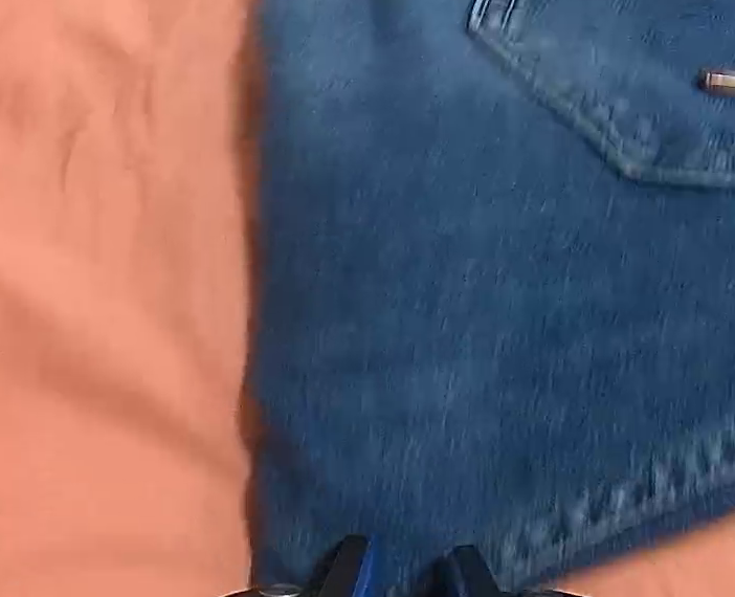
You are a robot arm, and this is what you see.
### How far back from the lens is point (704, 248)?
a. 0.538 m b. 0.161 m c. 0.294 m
b

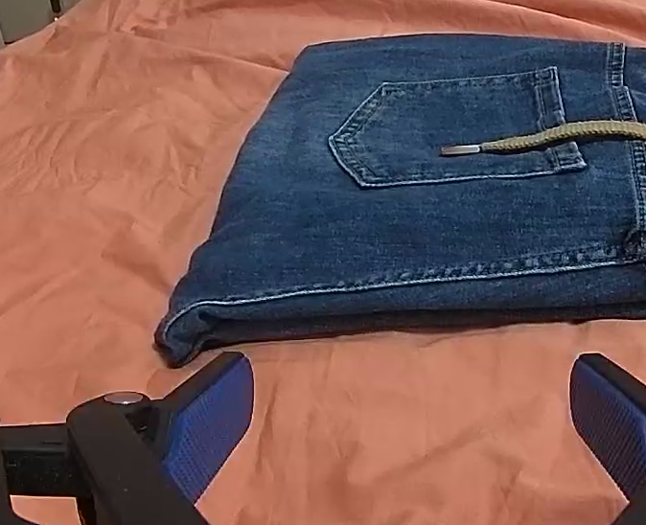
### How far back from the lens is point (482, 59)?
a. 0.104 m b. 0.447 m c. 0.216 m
b

